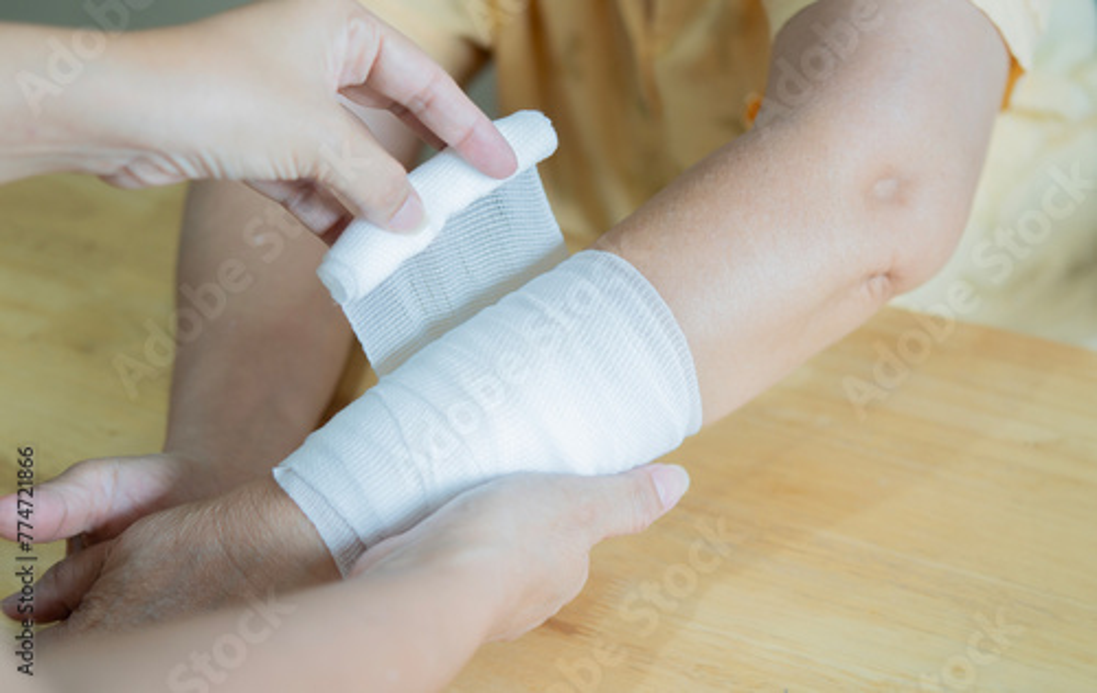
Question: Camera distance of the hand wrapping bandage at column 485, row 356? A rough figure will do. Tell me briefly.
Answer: 71 centimetres.

